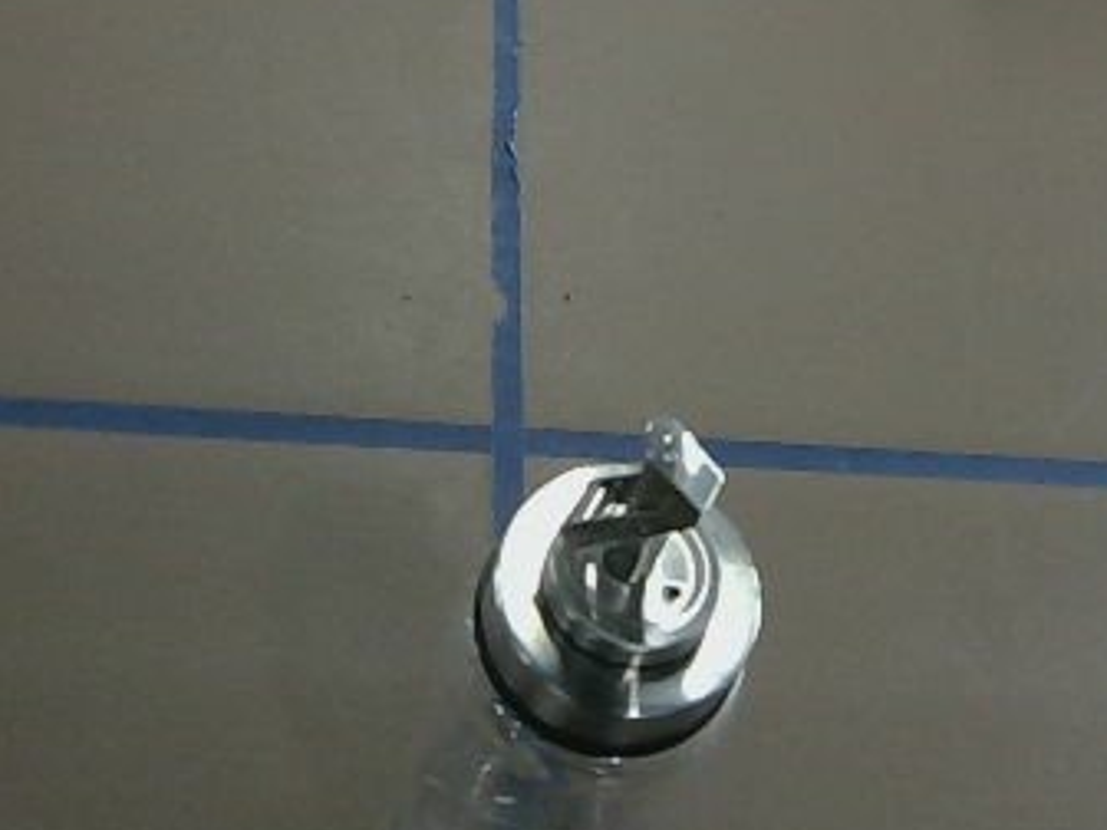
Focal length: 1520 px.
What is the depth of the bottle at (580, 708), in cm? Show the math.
Actual size ~ 4.5 cm
Edges: (465, 646), (679, 762)
Size in pixels = sqrt((679 - 465)**2 + (762 - 646)**2) = 243 px
Depth = focal length * actual size / size in pixels = 1520 * 4.5 / 243 = 28.1 cm
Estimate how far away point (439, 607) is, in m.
0.45
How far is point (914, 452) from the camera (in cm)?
52.5
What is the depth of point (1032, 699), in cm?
47.8
